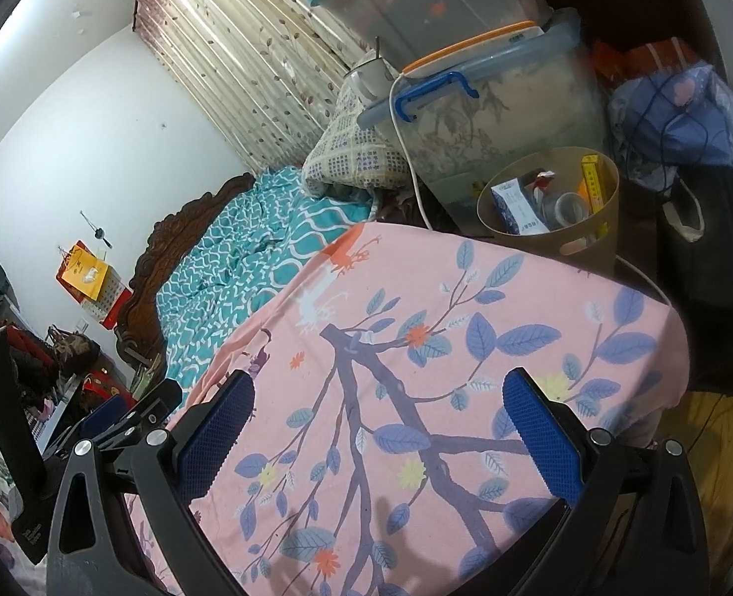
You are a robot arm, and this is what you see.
Pixel <207, 106> nearer to the lens than the tan round plastic wastebasket at <583, 242>? True or false? Answer: false
Is the camera more than 30 cm away from pixel <407, 139>? True or false? Answer: true
Find the depth of pixel <196, 91>. Answer: about 179 cm
Which is more close to camera, pixel <132, 209> or pixel <532, 157>? Answer: pixel <532, 157>
distance camera pixel <163, 84> Answer: about 173 cm
how far away is pixel <172, 221> from the camera in this shot Answer: about 199 cm
Straight-line distance, the tan round plastic wastebasket at <583, 242> to pixel <196, 91>? Answer: about 277 cm
Q: distance between pixel <532, 157> and pixel <163, 84>? Answer: about 295 cm
